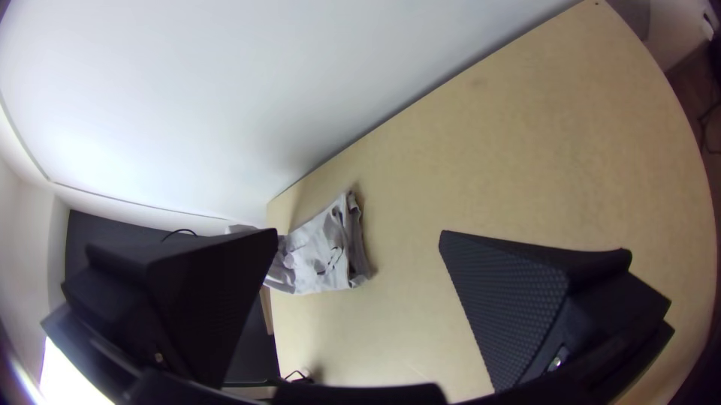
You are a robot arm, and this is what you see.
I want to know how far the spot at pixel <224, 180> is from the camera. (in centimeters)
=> It's roughly 80.1 cm from the lens.
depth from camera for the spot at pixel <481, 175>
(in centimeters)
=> Looks like 37.0 cm.
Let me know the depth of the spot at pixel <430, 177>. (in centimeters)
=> 44.5 cm, roughly.
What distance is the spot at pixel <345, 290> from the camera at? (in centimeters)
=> Roughly 55.7 cm.
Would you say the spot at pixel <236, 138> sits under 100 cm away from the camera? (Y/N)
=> Y
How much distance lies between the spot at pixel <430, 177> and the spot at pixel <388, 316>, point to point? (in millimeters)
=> Close to 283 mm.
